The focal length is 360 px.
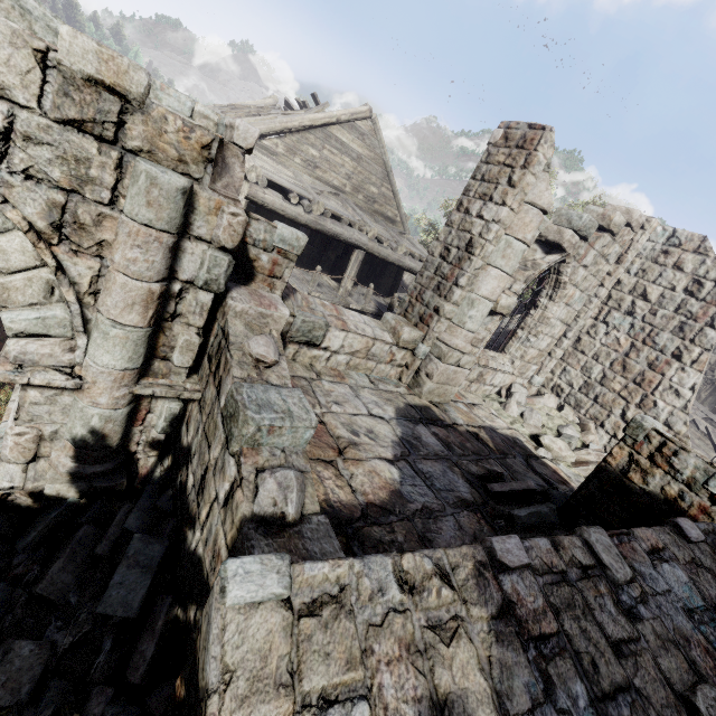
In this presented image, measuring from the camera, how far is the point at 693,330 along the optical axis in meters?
8.53

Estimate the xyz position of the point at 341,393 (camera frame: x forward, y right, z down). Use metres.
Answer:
(6.15, -0.28, 0.61)

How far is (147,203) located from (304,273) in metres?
10.7

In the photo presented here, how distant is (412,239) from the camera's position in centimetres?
1662

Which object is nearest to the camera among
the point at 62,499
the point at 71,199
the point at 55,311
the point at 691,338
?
the point at 71,199

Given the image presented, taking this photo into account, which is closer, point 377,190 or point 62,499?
point 62,499

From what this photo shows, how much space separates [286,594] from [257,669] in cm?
30

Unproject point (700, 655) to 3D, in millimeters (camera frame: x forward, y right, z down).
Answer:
(2443, 2340, 2027)

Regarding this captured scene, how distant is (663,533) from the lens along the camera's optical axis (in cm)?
324

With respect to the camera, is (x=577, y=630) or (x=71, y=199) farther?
(x=71, y=199)

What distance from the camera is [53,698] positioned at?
3.02 meters

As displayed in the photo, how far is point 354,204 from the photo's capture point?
46.4ft

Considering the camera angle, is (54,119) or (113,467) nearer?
(54,119)

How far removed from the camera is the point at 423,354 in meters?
7.61

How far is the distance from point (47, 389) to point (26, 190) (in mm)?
1984

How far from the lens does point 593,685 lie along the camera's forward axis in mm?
2027

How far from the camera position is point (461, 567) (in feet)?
7.37

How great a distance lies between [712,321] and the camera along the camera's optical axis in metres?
8.30

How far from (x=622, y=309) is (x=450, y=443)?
710 cm

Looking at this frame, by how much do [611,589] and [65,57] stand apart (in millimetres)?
5536

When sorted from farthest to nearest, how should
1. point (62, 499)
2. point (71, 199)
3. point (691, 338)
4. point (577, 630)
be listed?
point (691, 338) → point (62, 499) → point (71, 199) → point (577, 630)

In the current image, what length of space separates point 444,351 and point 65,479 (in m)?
6.20

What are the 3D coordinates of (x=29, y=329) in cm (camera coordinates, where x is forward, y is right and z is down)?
(338, -310, -27)
